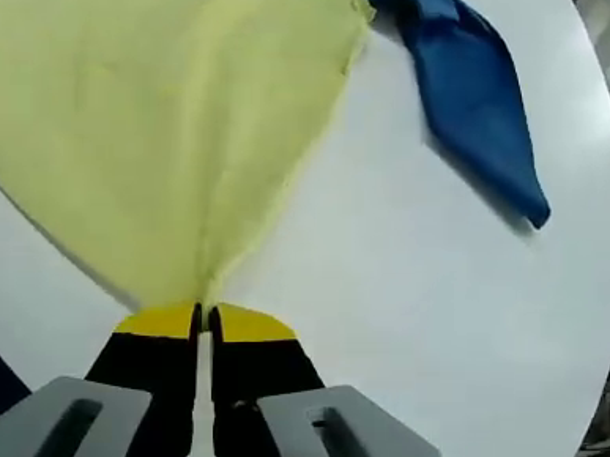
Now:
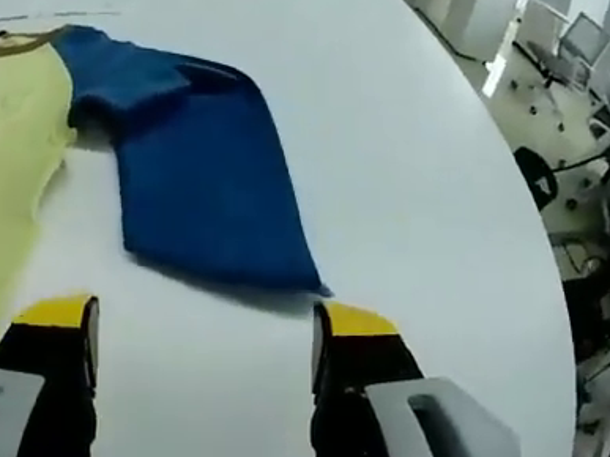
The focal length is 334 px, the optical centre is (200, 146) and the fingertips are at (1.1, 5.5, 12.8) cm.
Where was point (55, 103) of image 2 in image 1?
out of view
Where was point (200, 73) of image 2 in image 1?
[465, 10]
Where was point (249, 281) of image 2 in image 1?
[508, 193]
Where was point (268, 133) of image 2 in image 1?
[514, 88]
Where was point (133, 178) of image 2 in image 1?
[432, 77]
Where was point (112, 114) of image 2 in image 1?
[418, 12]
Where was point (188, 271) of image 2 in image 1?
[471, 172]
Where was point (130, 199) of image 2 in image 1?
[433, 94]
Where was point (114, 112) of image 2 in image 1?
[419, 12]
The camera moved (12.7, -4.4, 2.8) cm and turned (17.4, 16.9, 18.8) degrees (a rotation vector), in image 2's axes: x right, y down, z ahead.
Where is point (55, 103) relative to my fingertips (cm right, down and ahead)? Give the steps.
In image 1: out of view, so can't triangulate
Depth by eye ~ 27.6 cm
Right of the camera ~ -12.9 cm
Down from the camera ~ -3.9 cm
From the fingertips = (right, down, depth) - fingertips = (-12.9, -3.9, 27.6) - (1.1, 5.5, 12.8) = (-14.0, -9.4, 14.8) cm
Between the fingers? no
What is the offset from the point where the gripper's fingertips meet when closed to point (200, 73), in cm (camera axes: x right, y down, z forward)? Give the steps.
In image 1: (465, 10)
Lens distortion: too large to triangulate
Depth by eye ~ 27.4 cm
Right of the camera ~ 0.0 cm
Down from the camera ~ -6.2 cm
From the fingertips = (right, down, depth) - fingertips = (0.0, -6.2, 27.4) - (1.1, 5.5, 12.8) = (-1.1, -11.7, 14.6) cm
Between the fingers? no
